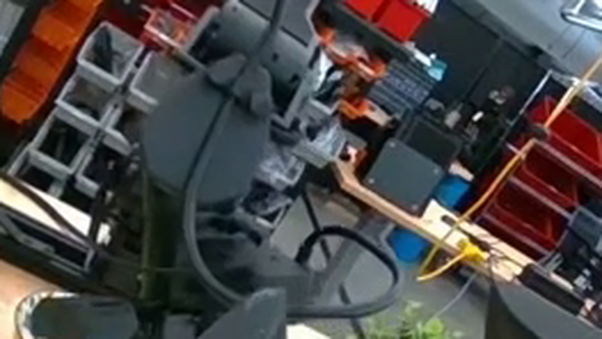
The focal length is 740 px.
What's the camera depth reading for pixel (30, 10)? The distance between the lens and pixel (30, 10) is 259 cm.
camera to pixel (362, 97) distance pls Pixel (362, 97) sits 252 cm from the camera.
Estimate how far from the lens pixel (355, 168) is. Pixel (355, 168) appears at a camera distance of 263 cm.
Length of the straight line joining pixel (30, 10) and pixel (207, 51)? The segment joining pixel (30, 10) and pixel (207, 51) has a length of 237 cm.
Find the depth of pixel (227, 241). Along the camera's viewing axis, pixel (227, 241) is 41 cm out.
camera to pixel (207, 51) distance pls From the viewpoint of this photo, pixel (207, 51) is 45 cm away.
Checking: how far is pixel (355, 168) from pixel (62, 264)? A string stretched from pixel (355, 168) to pixel (62, 264) would measure 194 cm.
